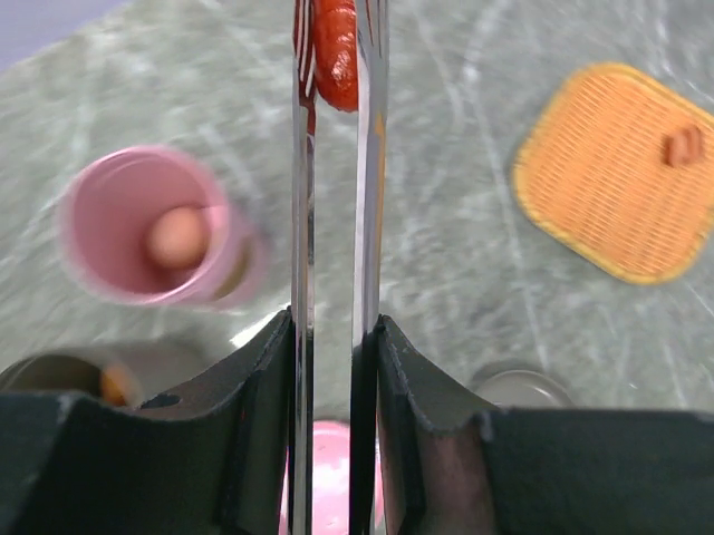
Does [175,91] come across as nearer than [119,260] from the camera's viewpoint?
No

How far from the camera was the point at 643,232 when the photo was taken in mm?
437

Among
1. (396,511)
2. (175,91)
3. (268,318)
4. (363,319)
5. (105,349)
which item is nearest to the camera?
(396,511)

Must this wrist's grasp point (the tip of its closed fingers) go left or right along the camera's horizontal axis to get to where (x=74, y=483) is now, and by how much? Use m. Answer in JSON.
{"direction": "left", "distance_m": 0.016}

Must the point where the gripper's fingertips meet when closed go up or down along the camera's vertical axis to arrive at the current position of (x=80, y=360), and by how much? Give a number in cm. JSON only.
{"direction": "down", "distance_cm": 5.1}

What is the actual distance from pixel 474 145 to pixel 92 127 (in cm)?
40.1

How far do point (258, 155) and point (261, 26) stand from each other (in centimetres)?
14.8

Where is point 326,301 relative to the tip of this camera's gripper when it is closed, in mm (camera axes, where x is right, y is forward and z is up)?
(-23, 284, -13)

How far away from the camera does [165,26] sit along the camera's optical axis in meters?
0.468

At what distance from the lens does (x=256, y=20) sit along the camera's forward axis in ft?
1.547

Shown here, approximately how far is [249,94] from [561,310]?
0.392 meters

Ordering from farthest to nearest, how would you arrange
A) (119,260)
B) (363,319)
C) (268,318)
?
(268,318)
(119,260)
(363,319)

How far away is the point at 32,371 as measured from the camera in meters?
0.273

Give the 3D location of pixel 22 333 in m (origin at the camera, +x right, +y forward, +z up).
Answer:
(-0.326, 0.423, -0.062)

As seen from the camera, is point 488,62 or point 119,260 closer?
point 119,260

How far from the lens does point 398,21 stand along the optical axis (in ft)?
1.557

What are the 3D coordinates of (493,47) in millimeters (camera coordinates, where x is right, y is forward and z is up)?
(151, 473, 244)

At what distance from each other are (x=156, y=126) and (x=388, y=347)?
441 mm

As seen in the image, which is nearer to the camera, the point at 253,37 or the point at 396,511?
the point at 396,511

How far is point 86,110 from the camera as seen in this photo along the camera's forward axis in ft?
1.490

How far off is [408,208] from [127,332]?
0.305m

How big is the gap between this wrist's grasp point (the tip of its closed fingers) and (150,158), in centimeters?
22.0

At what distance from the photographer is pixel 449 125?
0.460 meters

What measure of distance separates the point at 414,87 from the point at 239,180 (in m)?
0.210

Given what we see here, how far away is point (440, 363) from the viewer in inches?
16.82

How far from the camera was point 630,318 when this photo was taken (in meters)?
0.437

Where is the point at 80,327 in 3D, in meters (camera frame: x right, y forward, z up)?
(-0.270, 0.425, -0.056)
